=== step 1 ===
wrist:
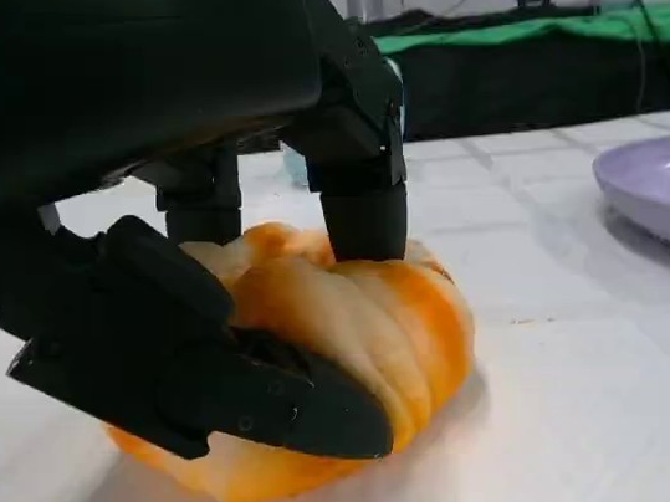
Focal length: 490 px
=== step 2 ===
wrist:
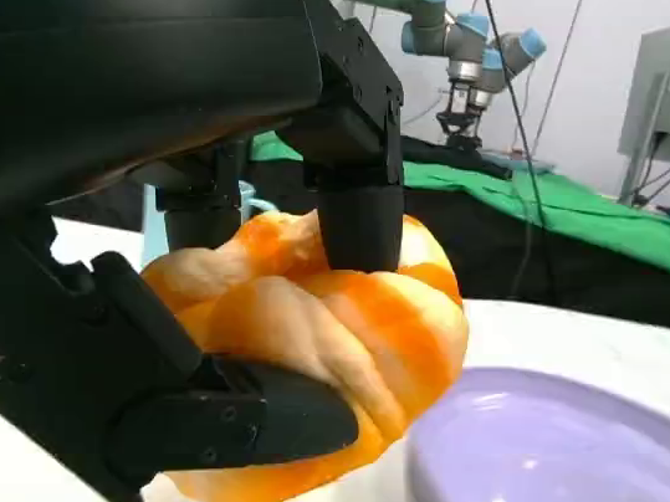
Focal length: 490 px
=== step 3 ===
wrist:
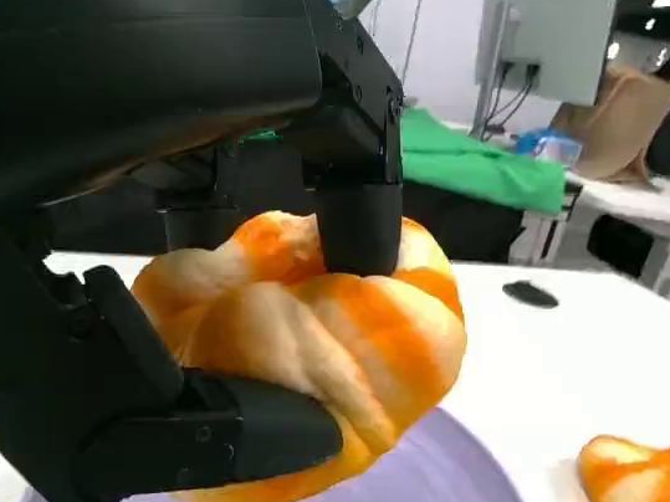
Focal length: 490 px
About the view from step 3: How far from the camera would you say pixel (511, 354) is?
39 centimetres
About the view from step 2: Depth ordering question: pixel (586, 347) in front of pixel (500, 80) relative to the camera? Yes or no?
Yes
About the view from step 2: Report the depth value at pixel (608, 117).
196 centimetres
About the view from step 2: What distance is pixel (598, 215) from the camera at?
76 centimetres
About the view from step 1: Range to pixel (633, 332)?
16 centimetres
